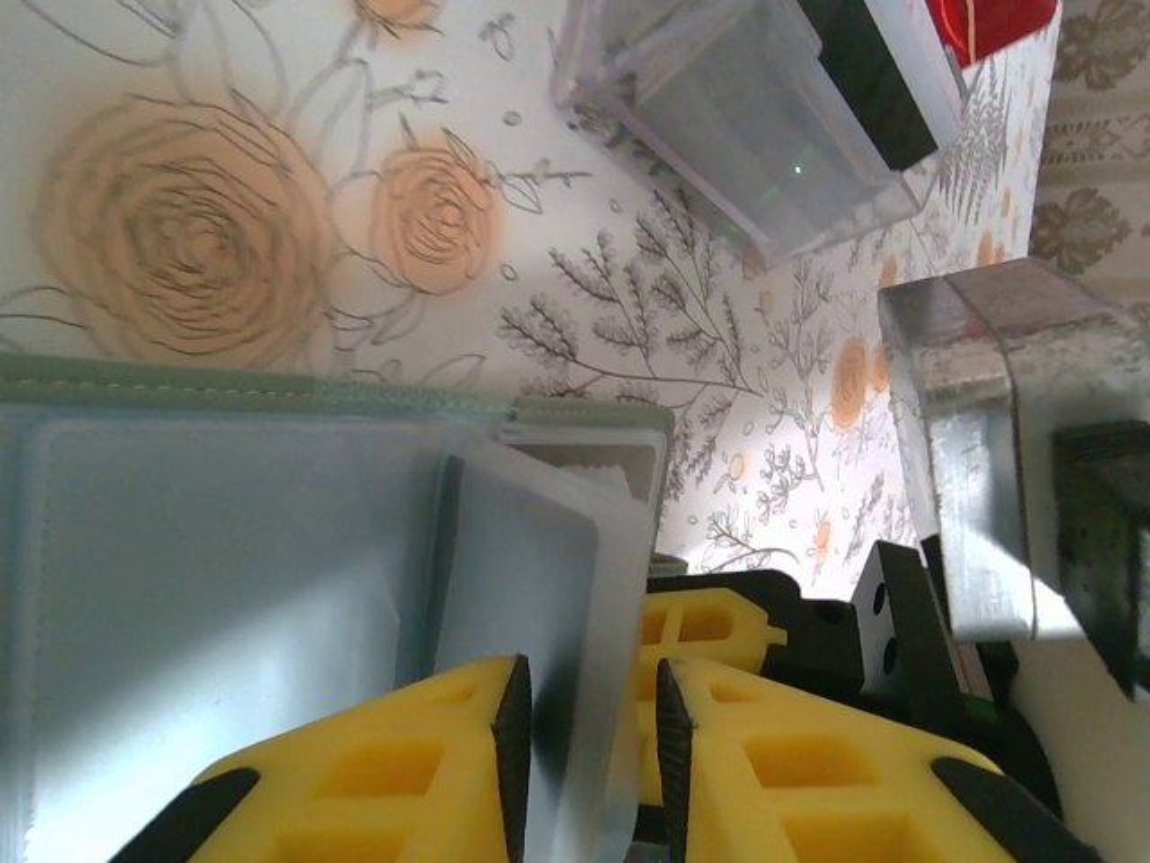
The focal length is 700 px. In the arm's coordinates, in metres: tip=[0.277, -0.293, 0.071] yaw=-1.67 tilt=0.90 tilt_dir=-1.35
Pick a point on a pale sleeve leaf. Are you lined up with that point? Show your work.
Pale sleeve leaf: at (539, 594)
Going straight down, the gripper lands at: (594, 688)
Error right in the image ~ 0.004 m
Error up in the image ~ 0.008 m
Image right, in the arm's axes = (cos(yaw), sin(yaw)) = (cos(-1.67), sin(-1.67)) = (-0.099, -0.995)
Image up, in the arm's axes = (-sin(yaw), cos(yaw)) = (0.995, -0.099)
Move = error right * image right + error up * image up = 0.004 * (-0.099, -0.995) + 0.008 * (0.995, -0.099) = (0.008, -0.005) m
Target = tip + move = (0.277, -0.293) + (0.008, -0.005) = (0.285, -0.298) m
Length of the move = sqrt(0.008**2 + (-0.005)**2) = 0.009 m
Lined up (within 0.02 m)? 0.009 < 0.02, so yes
